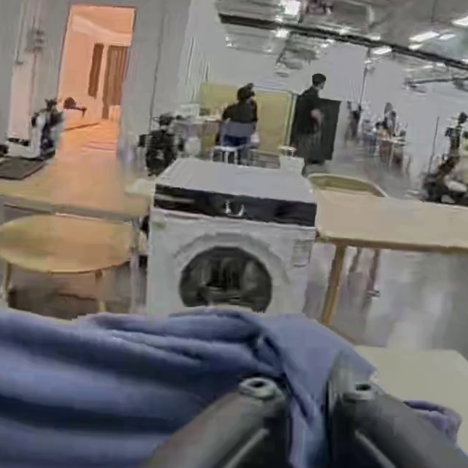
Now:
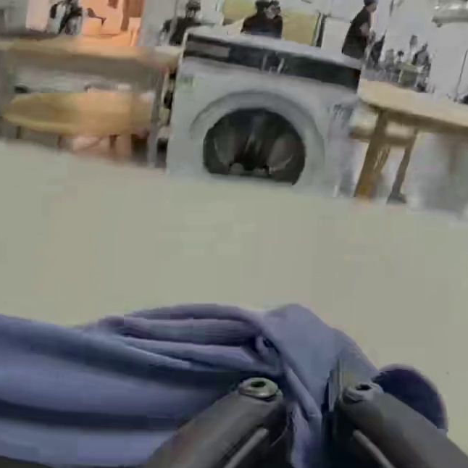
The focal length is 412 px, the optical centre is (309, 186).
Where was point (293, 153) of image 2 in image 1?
[261, 276]
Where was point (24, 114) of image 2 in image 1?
[14, 249]
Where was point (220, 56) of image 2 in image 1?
[188, 203]
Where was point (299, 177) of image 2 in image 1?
[268, 302]
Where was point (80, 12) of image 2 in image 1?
[60, 115]
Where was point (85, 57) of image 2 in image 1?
[66, 204]
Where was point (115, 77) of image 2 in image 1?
[94, 218]
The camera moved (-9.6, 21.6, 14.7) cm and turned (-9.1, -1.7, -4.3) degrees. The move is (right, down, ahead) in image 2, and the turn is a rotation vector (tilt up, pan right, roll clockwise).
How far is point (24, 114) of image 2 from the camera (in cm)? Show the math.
In image 1: (14, 249)
Lens distortion: too large to triangulate
Estimated depth ~ 137.0 cm
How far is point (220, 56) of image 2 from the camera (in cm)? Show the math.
In image 1: (188, 203)
Lens distortion: too large to triangulate
Estimated depth ~ 121.6 cm
